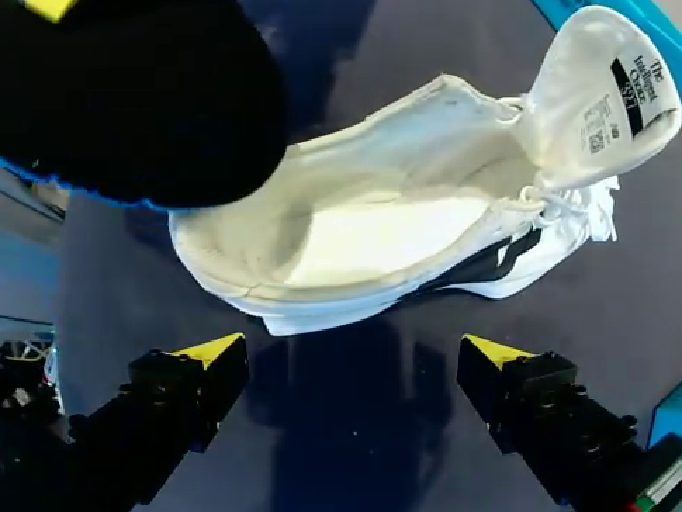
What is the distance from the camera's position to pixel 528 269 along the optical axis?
0.154 m

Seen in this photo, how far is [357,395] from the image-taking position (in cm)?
18.0

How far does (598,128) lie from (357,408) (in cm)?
20.6

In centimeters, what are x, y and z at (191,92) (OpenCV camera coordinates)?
(-4.2, -4.4, 6.5)

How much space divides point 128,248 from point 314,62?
0.789 ft

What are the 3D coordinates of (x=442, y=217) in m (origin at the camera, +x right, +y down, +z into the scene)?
(0.063, -0.023, 0.175)

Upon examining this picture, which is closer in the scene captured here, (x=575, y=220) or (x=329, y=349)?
(x=575, y=220)

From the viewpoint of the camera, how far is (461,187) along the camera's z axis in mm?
173

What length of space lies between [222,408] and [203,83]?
0.342ft

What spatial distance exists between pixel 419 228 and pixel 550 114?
3.93 inches

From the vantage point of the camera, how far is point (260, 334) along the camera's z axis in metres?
0.190

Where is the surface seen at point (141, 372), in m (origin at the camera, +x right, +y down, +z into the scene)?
(-0.060, 0.036, 0.069)

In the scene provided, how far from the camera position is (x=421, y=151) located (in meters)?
0.137

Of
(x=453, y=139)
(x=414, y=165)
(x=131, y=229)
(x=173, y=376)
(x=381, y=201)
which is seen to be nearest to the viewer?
(x=173, y=376)

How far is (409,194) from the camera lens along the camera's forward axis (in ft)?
0.558

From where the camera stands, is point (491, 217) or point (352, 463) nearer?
point (491, 217)

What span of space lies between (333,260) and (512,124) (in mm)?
118

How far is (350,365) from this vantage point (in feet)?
0.604

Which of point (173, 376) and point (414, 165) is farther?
point (414, 165)

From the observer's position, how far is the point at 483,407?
0.088 m

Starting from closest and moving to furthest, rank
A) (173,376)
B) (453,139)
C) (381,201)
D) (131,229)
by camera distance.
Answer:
(173,376) → (453,139) → (381,201) → (131,229)

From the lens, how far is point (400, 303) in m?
0.191

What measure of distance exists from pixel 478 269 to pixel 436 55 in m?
0.236
